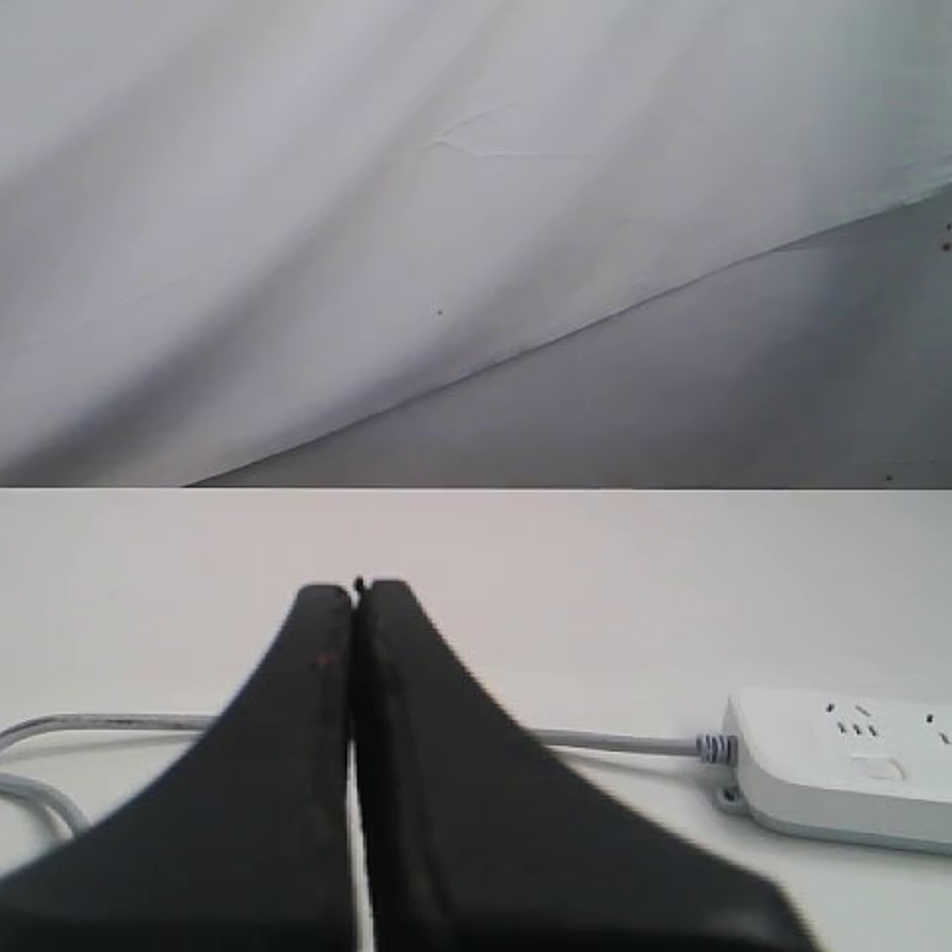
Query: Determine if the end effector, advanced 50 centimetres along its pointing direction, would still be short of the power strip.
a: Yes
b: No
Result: b
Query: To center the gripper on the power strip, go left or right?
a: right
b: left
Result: a
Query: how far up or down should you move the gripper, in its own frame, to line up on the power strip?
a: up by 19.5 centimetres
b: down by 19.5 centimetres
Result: b
